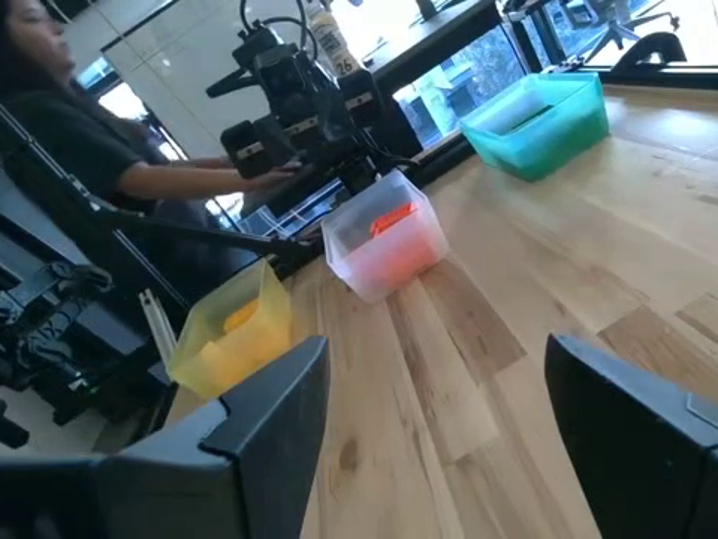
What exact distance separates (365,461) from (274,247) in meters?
0.467

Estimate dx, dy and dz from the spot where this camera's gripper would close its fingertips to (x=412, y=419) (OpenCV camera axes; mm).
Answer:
(21, 92, 246)

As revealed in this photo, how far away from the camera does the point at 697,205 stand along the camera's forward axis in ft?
1.157

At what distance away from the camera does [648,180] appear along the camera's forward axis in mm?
417

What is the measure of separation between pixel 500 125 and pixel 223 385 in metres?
0.503

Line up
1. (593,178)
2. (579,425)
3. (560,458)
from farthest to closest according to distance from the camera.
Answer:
(593,178), (560,458), (579,425)

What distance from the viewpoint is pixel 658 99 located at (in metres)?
0.526

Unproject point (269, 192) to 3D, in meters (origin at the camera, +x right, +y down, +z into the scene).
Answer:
(-0.207, -0.181, 1.158)

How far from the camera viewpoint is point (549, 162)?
0.530 meters

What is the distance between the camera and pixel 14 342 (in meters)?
0.796

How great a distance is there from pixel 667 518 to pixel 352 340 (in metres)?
0.443

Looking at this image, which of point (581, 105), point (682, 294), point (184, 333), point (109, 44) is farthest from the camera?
point (109, 44)

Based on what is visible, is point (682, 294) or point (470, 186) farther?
point (470, 186)

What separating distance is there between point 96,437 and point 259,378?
12.609 feet

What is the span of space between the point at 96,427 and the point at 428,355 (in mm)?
3614

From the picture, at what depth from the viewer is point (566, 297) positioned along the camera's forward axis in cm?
36.2

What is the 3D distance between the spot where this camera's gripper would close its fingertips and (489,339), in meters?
0.282

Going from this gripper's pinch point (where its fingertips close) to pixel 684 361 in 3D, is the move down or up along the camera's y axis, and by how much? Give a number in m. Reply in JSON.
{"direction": "down", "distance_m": 0.033}

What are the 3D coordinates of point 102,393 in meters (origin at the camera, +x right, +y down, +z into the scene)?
(-0.430, 0.208, 0.844)

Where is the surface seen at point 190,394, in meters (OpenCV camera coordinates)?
(-0.211, 0.158, 0.626)

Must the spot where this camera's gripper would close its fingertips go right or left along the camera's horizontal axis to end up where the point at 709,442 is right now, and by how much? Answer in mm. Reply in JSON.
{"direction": "right", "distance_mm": 25}

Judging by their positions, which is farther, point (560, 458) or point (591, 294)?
point (591, 294)

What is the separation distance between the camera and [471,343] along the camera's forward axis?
0.383m

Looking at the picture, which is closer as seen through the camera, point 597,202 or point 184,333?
point 597,202

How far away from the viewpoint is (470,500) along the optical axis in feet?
0.897

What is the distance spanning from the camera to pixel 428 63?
120.0 cm

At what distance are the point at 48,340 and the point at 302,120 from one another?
59.4cm
